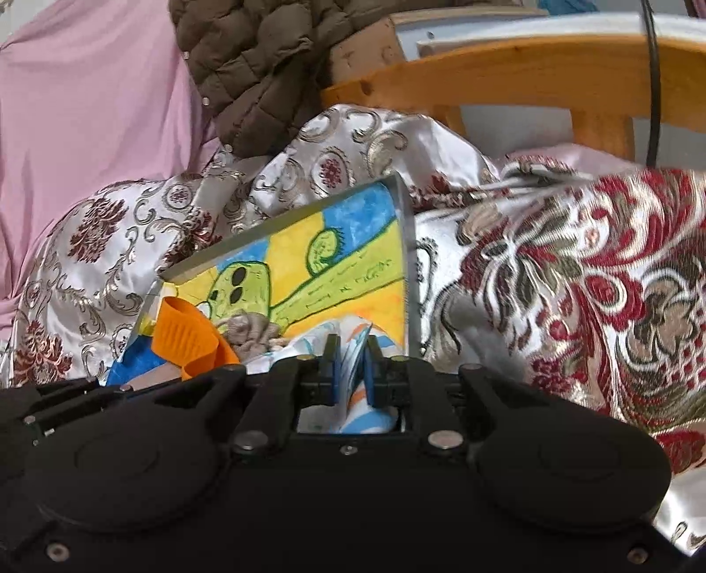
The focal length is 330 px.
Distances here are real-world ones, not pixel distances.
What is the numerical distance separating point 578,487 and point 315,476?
0.157ft

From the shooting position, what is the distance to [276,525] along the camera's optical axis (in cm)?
4.1

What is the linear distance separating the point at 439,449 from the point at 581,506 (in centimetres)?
3.0

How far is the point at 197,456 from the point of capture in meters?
0.051

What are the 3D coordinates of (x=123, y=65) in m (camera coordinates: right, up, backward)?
(-0.708, 0.685, -0.611)

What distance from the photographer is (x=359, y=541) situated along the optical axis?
39 millimetres

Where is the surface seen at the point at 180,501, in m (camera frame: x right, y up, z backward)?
(-0.031, -0.035, -0.042)

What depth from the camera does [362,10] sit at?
429mm

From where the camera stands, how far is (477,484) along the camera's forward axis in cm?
4.8

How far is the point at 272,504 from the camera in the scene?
45 millimetres

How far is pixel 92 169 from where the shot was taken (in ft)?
2.146

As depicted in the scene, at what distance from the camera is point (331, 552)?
3.7 centimetres

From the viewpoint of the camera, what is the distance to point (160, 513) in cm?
3.9

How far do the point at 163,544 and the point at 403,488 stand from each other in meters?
0.041

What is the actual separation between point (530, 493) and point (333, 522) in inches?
1.32

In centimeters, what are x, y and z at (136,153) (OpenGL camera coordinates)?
(-63.3, 40.1, -71.5)

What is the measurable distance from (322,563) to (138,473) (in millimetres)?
37
